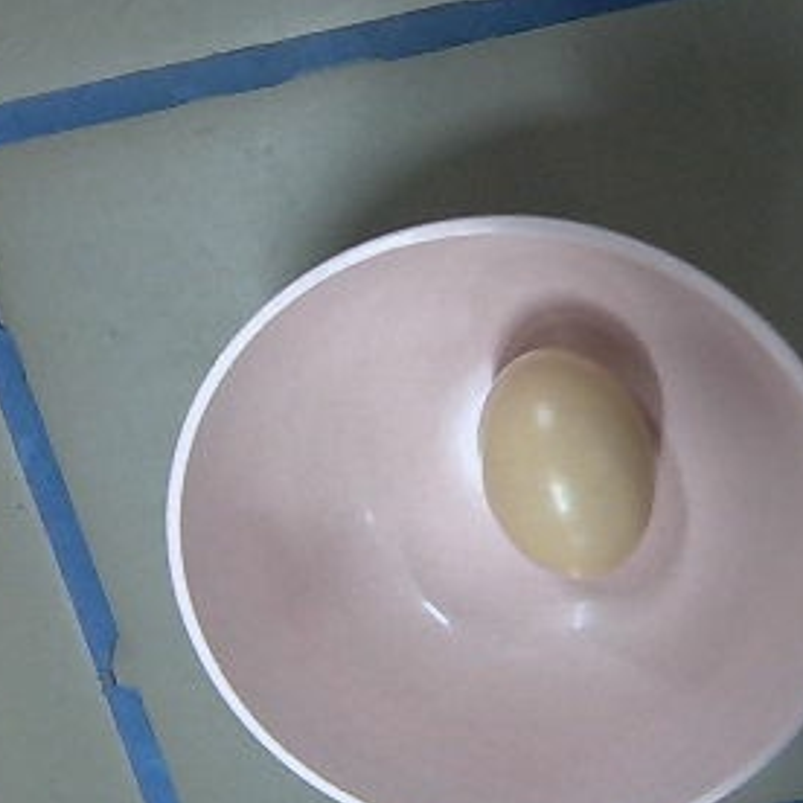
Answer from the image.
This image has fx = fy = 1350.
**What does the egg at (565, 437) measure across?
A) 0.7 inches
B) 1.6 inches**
B

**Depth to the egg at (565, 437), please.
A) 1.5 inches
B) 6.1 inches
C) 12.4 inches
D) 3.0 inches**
C

